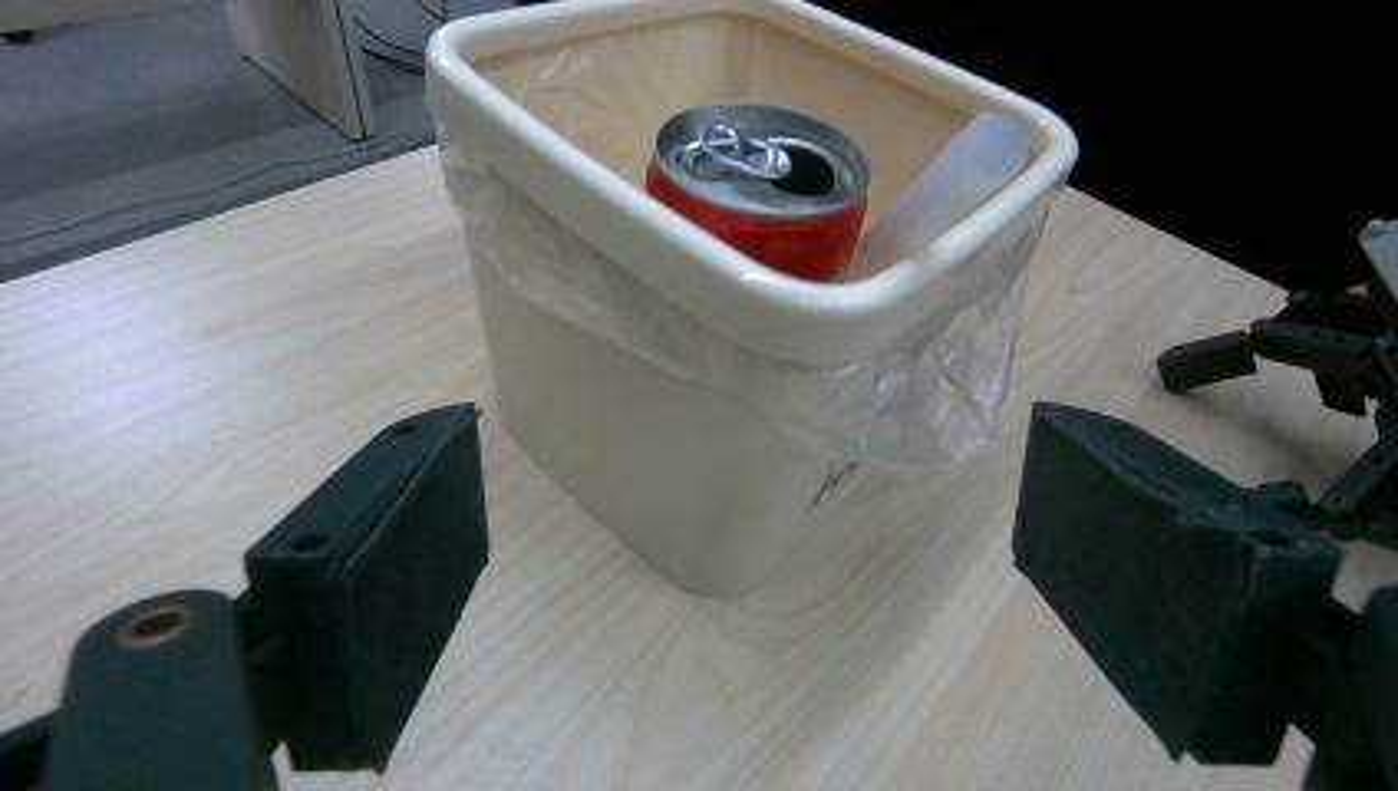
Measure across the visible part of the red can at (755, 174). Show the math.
True size ≈ 5.6 cm
Edge pixels: (664, 128), (861, 227)
Size in pixels = √((861 − 664)² + (227 − 128)²) = 220 px
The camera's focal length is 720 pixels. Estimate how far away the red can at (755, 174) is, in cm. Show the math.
Distance from the camera = focal length × true size / size in pixels = 720 × 5.6 / 220 = 18.3 cm
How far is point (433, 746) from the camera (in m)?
0.218
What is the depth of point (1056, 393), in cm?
36.7
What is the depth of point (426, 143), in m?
1.619
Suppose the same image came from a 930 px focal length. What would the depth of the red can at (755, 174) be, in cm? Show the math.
Distance from the camera = focal length × true size / size in pixels = 930 × 5.6 / 220 = 23.7 cm
